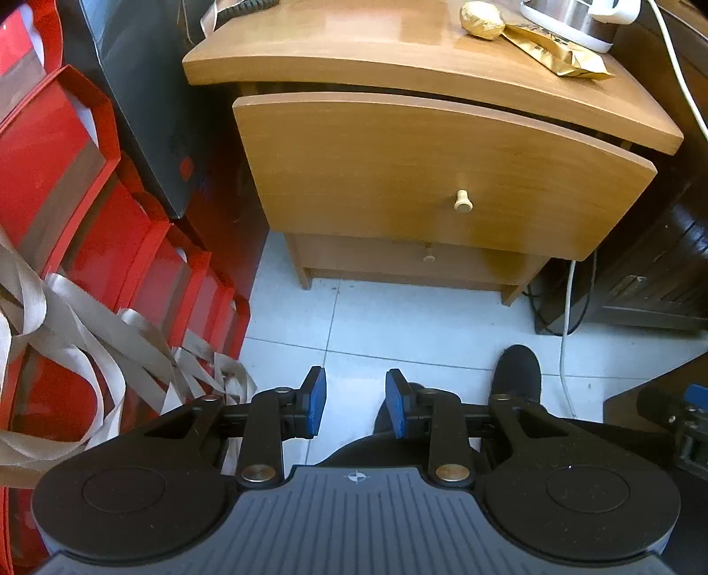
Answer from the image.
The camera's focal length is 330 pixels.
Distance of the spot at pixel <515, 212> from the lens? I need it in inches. 10.9 inches, roughly.
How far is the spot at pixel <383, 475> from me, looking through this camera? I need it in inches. Somewhere near 2.4 inches.
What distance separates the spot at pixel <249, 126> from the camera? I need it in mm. The camera is 215 millimeters from the spot at pixel <249, 126>.
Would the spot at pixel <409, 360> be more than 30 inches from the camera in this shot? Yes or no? No
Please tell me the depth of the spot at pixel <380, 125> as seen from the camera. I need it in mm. 211 millimeters.
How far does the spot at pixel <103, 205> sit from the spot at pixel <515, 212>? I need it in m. Looks like 0.381 meters.
